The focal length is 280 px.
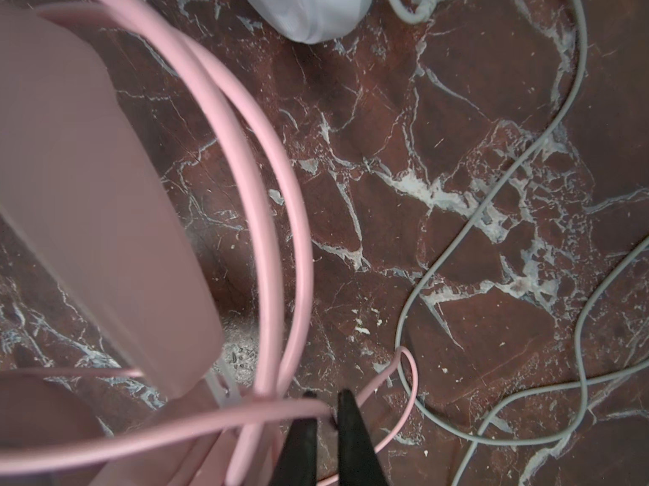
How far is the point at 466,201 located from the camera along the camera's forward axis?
0.21 m

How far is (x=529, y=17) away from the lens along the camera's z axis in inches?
7.63

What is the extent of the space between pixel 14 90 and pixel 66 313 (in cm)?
20.6

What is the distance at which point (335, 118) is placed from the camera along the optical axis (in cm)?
20.0

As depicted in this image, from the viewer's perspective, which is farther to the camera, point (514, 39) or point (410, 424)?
point (410, 424)

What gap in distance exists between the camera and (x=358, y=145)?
0.668 ft

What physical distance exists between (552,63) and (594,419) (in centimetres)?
28.2

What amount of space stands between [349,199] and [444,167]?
7.4 centimetres

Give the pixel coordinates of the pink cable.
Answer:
[148,441]

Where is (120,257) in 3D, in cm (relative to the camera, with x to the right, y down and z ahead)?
(-5.2, 0.3, 7.3)

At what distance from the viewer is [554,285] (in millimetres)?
229

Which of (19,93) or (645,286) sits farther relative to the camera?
(645,286)

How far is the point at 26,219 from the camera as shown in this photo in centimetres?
6.1

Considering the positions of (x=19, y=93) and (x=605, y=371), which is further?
(x=605, y=371)

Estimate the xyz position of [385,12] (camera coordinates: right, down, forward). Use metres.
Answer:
(0.041, -0.145, 0.190)

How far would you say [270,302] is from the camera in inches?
2.61

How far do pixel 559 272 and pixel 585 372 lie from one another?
91 mm

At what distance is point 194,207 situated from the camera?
0.21 m
